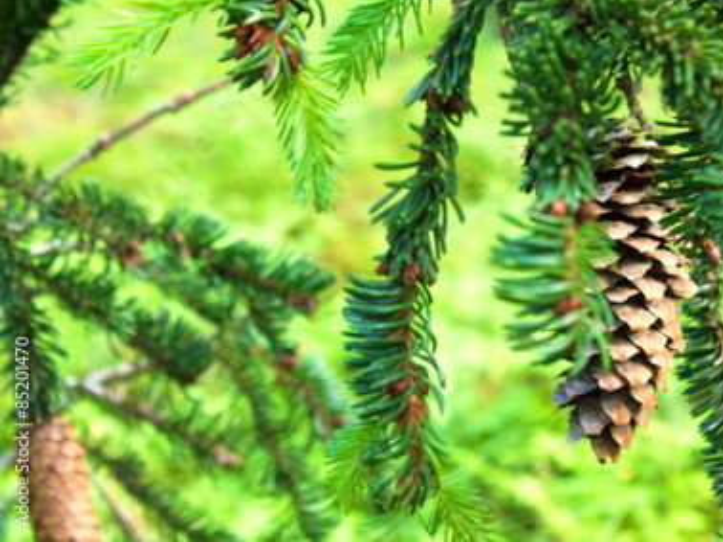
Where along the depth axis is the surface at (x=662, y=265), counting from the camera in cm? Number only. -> 42.6
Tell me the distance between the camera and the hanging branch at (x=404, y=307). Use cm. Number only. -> 40.7
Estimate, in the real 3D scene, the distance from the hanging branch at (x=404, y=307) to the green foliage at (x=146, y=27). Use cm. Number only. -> 13.2
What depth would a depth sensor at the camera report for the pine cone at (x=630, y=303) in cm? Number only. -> 42.2
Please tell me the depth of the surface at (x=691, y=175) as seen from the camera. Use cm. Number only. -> 41.0
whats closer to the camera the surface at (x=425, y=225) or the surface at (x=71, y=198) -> surface at (x=425, y=225)
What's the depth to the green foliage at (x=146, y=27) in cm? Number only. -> 40.9
